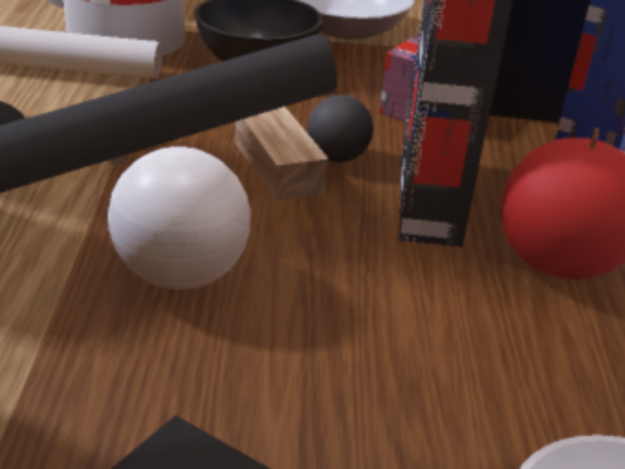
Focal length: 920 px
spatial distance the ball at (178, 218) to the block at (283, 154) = 13 cm
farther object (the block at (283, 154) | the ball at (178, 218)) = the block
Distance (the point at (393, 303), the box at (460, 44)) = 13 cm
